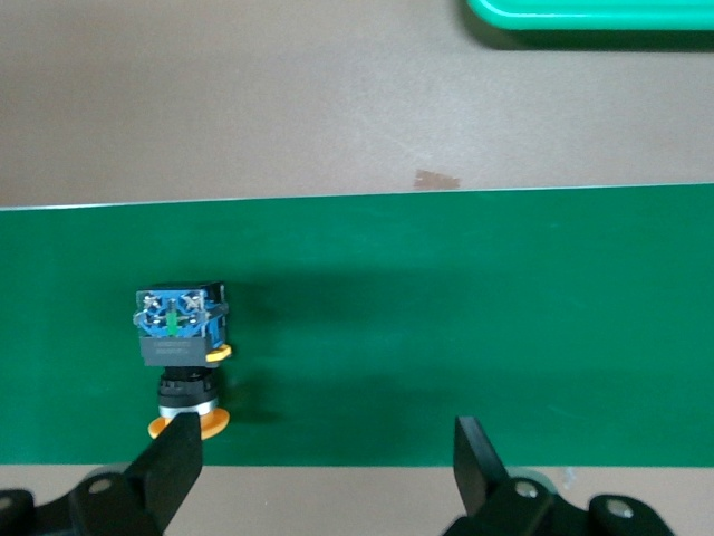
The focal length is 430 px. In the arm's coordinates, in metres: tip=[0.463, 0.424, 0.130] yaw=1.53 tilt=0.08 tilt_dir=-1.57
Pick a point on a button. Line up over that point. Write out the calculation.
Button: at (180, 346)
Spot straight below the gripper: (348, 366)
Gap right in the image ≈ -0.080 m
Gap up in the image ≈ 0.018 m
Image right, in the arm's axes = (cos(yaw), sin(yaw)) = (cos(1.53), sin(1.53)) = (0.041, 0.999)
Image up, in the arm's axes = (-sin(yaw), cos(yaw)) = (-0.999, 0.041)
Move = gap right × image right + gap up × image up = -0.080 × (0.041, 0.999) + 0.018 × (-0.999, 0.041) = (-0.021, -0.079) m
Target = tip + move = (0.463, 0.424) + (-0.021, -0.079) = (0.442, 0.345) m
Length of the move = √((-0.021)² + (-0.079)²) = 0.082 m
Lined up before moving (within 0.02 m)? 0.082 ≥ 0.02, so no
